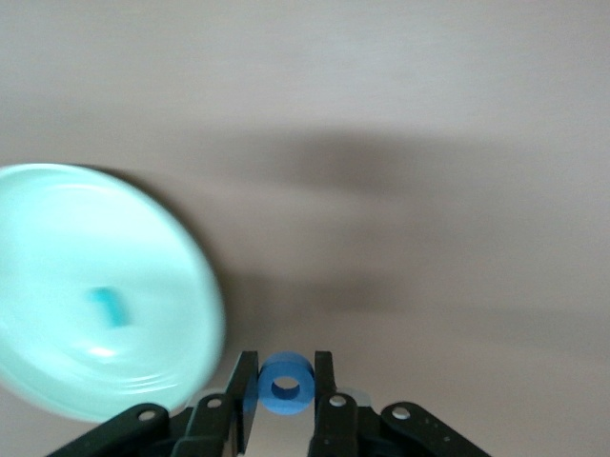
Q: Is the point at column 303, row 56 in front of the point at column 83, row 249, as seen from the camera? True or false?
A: True.
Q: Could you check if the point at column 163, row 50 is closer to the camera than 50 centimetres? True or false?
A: True.
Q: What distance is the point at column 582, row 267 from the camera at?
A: About 22.7 centimetres.
